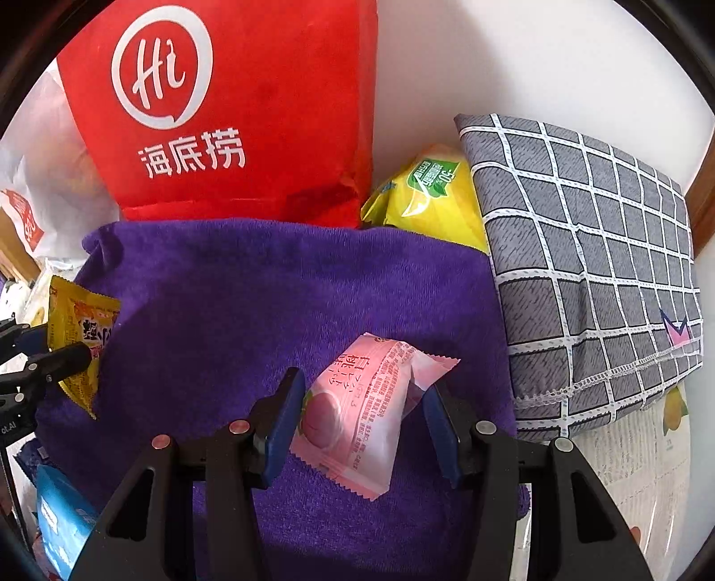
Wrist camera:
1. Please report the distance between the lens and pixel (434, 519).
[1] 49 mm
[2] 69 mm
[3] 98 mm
[3] 98 mm
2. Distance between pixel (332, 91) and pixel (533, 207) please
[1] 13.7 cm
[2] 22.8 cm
[1] 13.7 cm
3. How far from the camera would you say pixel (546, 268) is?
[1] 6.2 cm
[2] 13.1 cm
[2] 13.1 cm
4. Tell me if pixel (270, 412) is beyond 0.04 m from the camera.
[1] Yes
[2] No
[1] Yes
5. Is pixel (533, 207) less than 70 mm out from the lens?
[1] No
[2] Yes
[1] No
